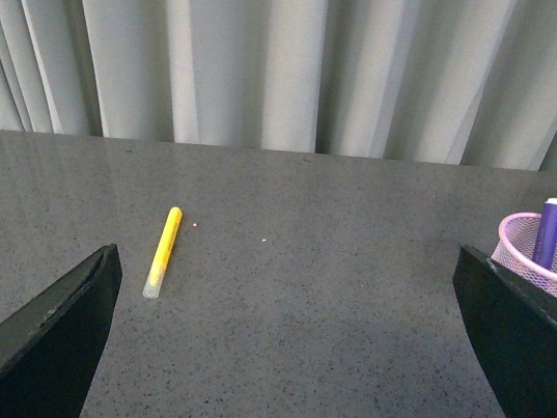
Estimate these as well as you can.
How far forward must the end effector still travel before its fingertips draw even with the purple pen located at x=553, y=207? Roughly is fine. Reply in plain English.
Approximately 9 inches.
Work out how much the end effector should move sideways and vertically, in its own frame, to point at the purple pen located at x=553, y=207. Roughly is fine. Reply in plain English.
Shift 11 inches to the right and 6 inches down.
